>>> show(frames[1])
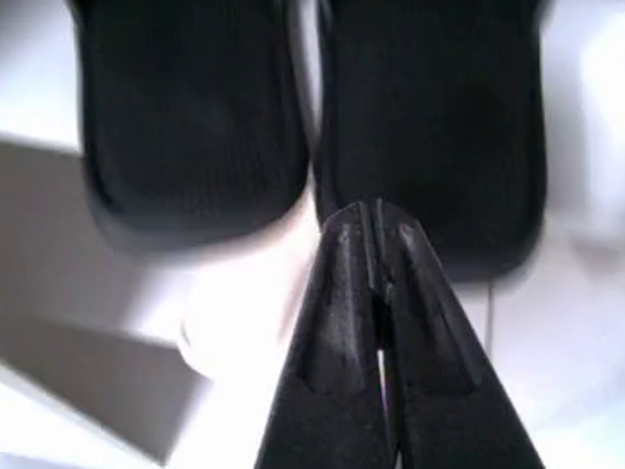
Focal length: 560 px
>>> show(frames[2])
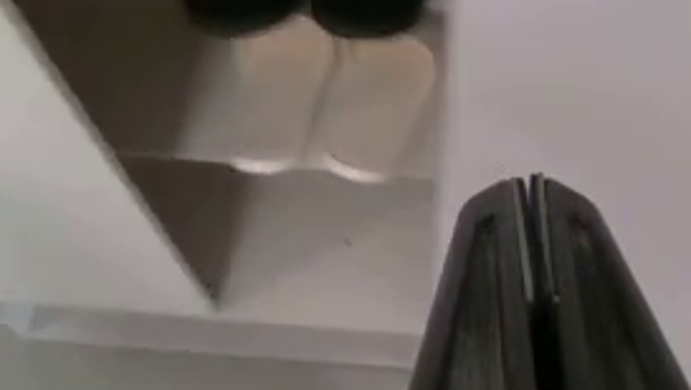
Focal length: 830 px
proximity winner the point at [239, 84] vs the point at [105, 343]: the point at [239, 84]
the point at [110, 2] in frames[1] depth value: 0.25 meters
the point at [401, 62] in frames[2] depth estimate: 0.77 meters
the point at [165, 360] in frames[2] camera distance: 1.05 meters
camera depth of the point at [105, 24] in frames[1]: 0.25 meters
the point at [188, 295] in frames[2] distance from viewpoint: 0.88 meters
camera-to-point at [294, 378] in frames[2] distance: 1.02 meters
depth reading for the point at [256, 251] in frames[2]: 0.96 meters
